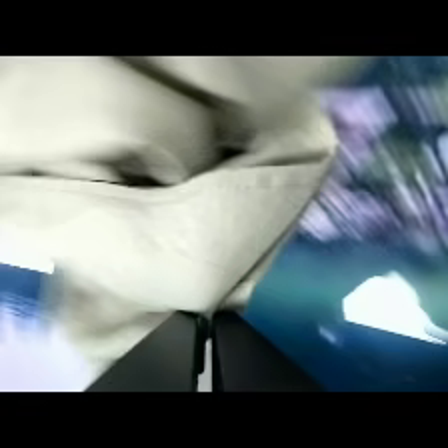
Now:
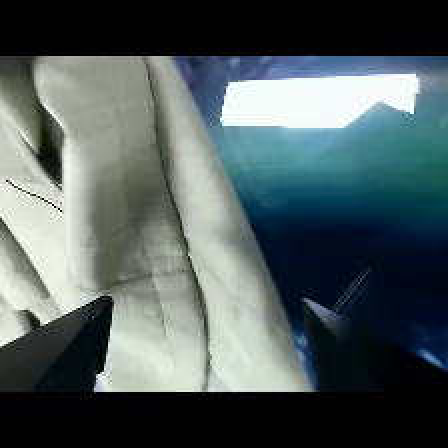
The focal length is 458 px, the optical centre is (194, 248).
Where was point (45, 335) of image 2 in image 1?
on the gripper
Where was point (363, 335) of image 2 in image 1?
on the gripper
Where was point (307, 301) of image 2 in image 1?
on the gripper
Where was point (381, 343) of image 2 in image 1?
on the gripper
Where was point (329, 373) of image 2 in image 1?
on the gripper
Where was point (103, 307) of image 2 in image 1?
on the gripper
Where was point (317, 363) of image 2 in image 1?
on the gripper
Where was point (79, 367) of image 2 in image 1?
on the gripper
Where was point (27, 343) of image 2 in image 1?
on the gripper
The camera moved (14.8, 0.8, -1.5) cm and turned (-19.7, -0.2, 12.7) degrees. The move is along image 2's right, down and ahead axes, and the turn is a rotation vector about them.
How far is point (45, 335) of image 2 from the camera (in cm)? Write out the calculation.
In image 1: it moves with the camera, so can't triangulate
Estimated depth ≈ 12.9 cm
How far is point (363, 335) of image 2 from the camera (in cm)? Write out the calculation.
In image 1: it moves with the camera, so can't triangulate
Estimated depth ≈ 13.0 cm
